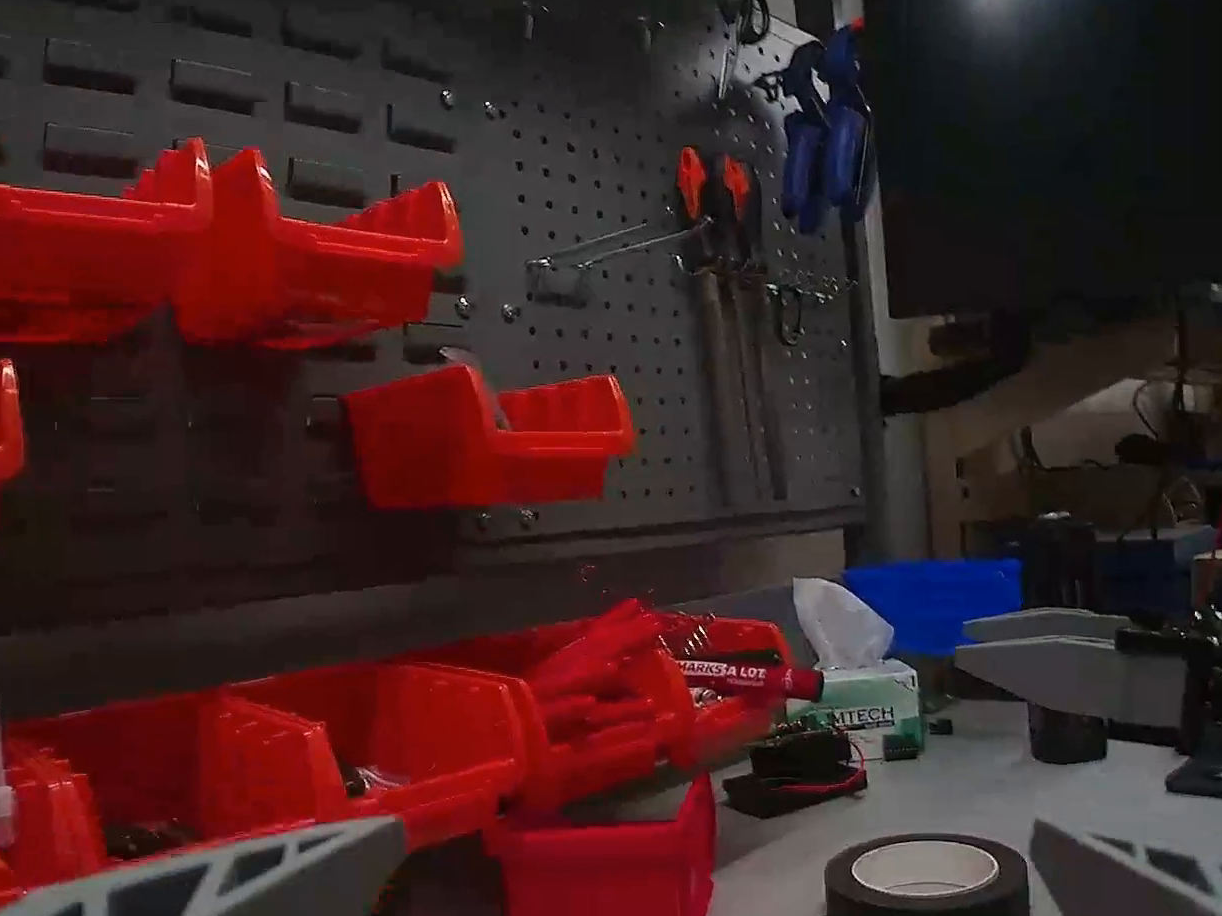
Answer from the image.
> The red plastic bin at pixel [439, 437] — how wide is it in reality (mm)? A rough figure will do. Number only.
65
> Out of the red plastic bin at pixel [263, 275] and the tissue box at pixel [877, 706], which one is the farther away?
tissue box
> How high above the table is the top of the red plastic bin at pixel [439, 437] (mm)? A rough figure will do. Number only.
308
